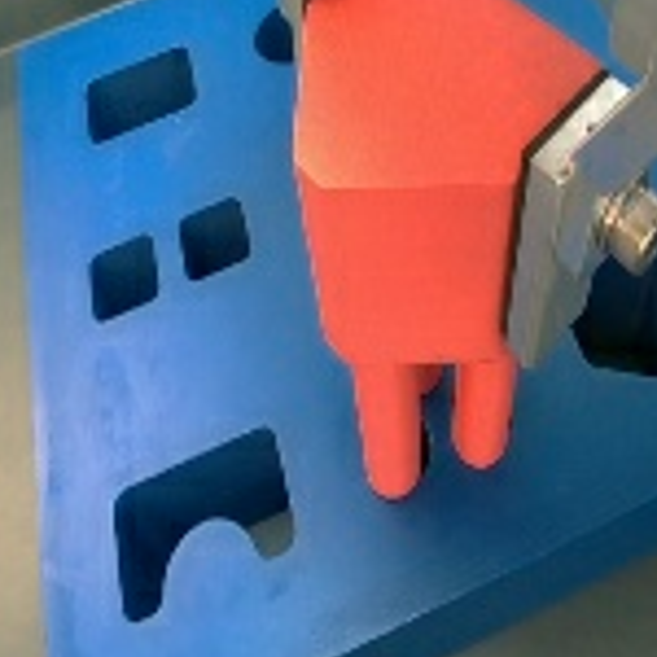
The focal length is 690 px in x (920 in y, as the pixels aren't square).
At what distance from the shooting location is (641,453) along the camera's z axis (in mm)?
188

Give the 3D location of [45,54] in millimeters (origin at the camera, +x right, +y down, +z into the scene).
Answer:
(-118, -87, 303)

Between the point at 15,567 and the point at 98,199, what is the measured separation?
106mm

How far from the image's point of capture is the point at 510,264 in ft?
0.397

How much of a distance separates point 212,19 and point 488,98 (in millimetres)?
204

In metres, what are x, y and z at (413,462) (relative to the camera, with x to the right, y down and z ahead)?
(0.024, 0.028, 0.186)

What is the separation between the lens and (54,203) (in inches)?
10.45

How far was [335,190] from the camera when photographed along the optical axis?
4.45 inches

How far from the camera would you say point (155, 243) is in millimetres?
249

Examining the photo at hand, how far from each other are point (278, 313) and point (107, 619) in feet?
0.280

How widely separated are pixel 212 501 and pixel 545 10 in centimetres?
19.0

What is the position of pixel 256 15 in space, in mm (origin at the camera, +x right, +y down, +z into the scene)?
(-29, -98, 291)

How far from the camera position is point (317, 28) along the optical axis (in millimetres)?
133

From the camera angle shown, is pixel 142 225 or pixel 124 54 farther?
pixel 124 54

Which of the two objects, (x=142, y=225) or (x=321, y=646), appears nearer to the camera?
(x=321, y=646)

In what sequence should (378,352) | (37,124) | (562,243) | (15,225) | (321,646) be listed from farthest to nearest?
1. (15,225)
2. (37,124)
3. (321,646)
4. (378,352)
5. (562,243)

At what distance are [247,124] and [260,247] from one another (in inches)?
1.80

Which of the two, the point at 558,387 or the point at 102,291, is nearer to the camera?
the point at 558,387

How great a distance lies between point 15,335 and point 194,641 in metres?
0.165

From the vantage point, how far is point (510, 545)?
0.604 ft

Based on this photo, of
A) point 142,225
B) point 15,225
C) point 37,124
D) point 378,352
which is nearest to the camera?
point 378,352

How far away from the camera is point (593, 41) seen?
0.840 ft

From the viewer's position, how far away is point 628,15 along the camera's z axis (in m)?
0.093
